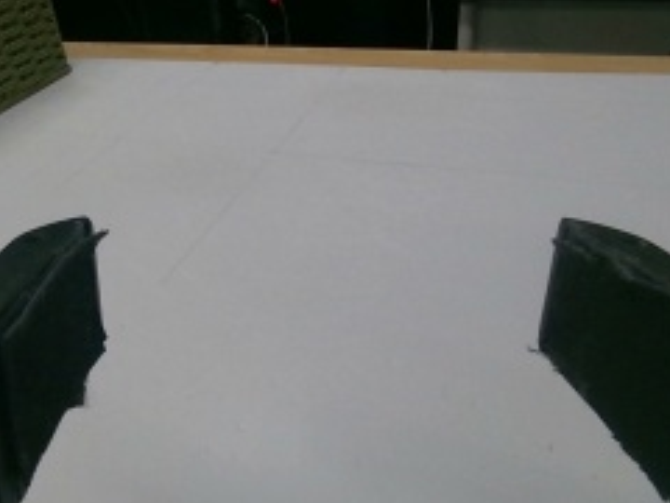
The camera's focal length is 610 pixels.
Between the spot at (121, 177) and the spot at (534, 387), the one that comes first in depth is the spot at (534, 387).
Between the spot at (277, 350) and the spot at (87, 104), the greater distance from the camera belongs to the spot at (87, 104).
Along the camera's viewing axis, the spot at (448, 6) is 166.6 cm out.
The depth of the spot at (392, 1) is 169.2 cm.
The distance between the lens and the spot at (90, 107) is 45.3 cm.
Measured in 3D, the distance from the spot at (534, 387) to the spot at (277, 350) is 9.6 cm.
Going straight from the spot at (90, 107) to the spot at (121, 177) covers 12.7 cm.
